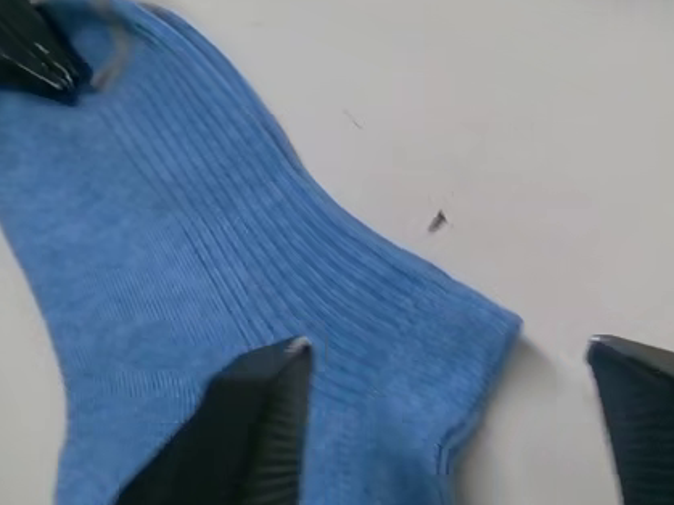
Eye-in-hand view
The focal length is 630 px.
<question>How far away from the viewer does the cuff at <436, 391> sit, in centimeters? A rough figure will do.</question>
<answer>13</answer>
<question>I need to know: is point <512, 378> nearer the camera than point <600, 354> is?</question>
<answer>no</answer>
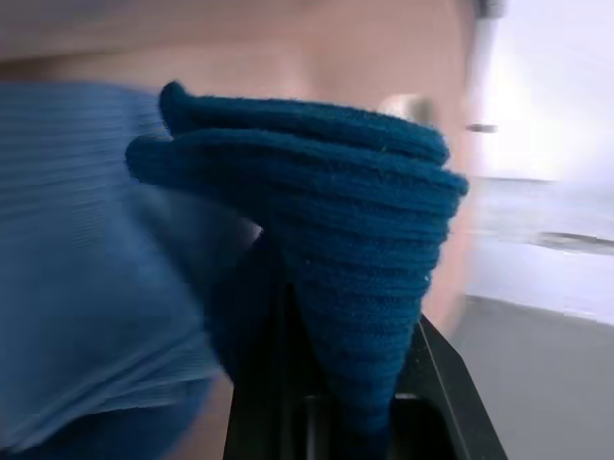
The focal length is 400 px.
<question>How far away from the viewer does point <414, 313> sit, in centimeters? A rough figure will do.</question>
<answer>6</answer>
